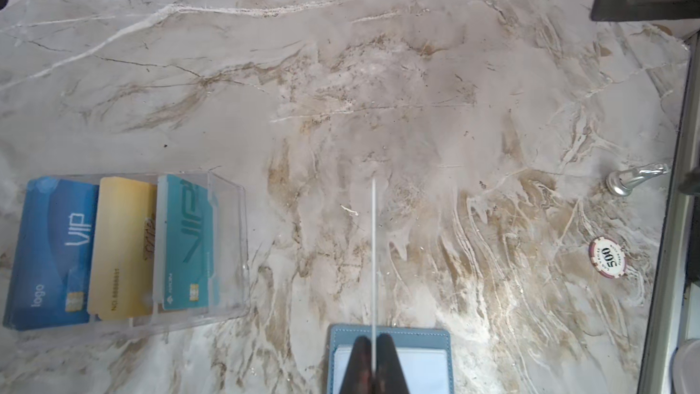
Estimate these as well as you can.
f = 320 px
depth to the dark blue card seen at x=51, y=254: 0.200 meters
width of the teal card seen at x=187, y=239: 0.039 meters
